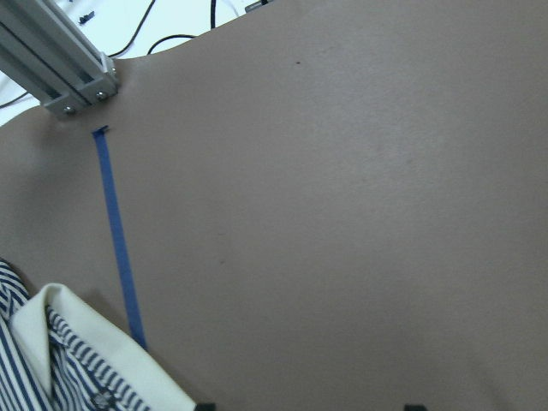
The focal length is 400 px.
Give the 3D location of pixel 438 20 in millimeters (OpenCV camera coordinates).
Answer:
(131, -147, 316)

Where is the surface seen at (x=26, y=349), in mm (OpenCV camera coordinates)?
(-180, 105, 285)

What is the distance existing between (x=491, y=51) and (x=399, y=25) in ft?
0.243

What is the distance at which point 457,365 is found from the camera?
0.228 m

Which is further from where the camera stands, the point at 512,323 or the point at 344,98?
the point at 344,98

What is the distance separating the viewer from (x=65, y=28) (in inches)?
12.11

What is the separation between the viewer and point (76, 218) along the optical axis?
32.8cm

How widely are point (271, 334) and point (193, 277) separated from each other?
0.071 metres

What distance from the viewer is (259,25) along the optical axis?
35.8cm

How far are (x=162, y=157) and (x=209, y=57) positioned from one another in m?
0.103

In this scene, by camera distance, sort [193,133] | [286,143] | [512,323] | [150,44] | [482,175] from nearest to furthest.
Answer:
[512,323], [482,175], [286,143], [193,133], [150,44]

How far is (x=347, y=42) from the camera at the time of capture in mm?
329

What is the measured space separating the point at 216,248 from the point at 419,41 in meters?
0.227

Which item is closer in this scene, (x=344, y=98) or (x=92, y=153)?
(x=344, y=98)

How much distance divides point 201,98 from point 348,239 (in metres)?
0.178

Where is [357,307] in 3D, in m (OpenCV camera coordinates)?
(0.052, 0.066, 0.252)

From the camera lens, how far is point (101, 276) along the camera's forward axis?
0.996ft

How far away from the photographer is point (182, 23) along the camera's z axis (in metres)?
0.529

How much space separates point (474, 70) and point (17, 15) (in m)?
0.334

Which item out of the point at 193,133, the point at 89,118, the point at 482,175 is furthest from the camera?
the point at 89,118

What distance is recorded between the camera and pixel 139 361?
10.47 inches

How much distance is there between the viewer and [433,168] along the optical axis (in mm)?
274

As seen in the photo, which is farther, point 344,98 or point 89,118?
point 89,118
